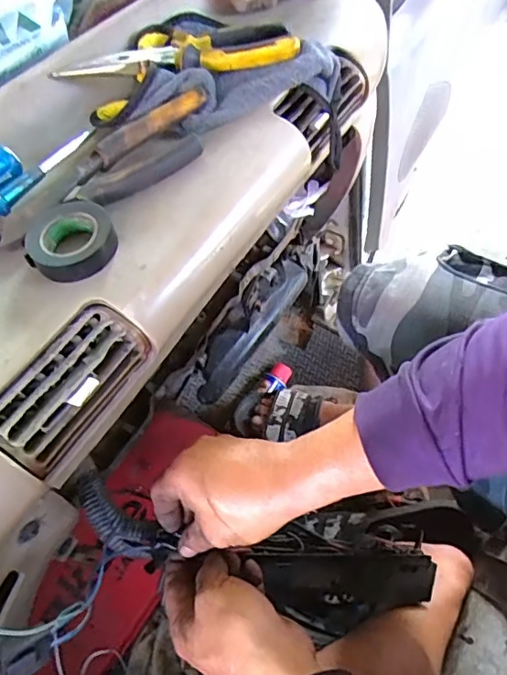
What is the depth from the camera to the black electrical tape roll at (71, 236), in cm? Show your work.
Edge pixels: (23, 241), (118, 241)
Real size across the line of sight: about 6.3 cm
Apparent size = 118 - 23 = 95 px
Focal length: about 530 px
Depth = focal length * real size / apparent size = 530 * 6.3 / 95 = 35.1 cm
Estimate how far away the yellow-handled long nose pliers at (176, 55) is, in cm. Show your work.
Edge pixels: (55, 71), (300, 53)
Real size across the line of sight: about 20.4 cm
Apparent size = sqrt((300 - 55)^2 + (71 - 53)^2) = 246 px
Depth = focal length * real size / apparent size = 530 * 20.4 / 246 = 44.0 cm
